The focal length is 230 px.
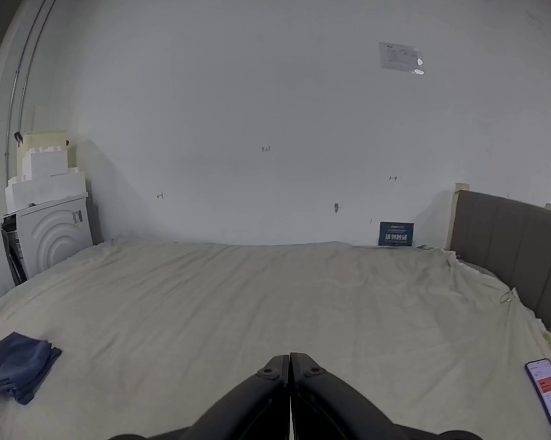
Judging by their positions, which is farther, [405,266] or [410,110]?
[410,110]

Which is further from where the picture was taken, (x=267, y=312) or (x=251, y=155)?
(x=251, y=155)

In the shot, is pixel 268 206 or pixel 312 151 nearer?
pixel 312 151

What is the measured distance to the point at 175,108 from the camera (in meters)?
1.169

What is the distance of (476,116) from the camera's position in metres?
0.850

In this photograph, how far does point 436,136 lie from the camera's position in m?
0.931

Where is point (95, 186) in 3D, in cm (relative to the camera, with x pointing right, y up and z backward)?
(-131.1, 29.0, -139.2)

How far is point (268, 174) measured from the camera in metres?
1.136

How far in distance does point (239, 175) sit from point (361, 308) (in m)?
0.873

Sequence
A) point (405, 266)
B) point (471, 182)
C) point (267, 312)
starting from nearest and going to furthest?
point (267, 312), point (405, 266), point (471, 182)

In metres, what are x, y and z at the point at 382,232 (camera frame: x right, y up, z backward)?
(0.523, -0.054, -1.071)

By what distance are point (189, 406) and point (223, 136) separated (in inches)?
44.65

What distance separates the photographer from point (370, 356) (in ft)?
1.197

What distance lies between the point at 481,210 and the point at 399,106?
60.6 cm

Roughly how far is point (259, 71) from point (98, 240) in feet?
5.111

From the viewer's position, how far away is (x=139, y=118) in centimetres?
122.3

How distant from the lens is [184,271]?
2.626ft

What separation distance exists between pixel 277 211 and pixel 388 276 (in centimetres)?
63.5

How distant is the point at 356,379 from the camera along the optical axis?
12.44 inches

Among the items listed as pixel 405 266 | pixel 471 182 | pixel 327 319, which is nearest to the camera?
pixel 327 319

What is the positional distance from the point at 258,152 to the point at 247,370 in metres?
0.975

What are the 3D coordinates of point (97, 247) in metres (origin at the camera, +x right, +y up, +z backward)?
(-1.065, -0.123, -1.142)

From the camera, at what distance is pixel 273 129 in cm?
109.3
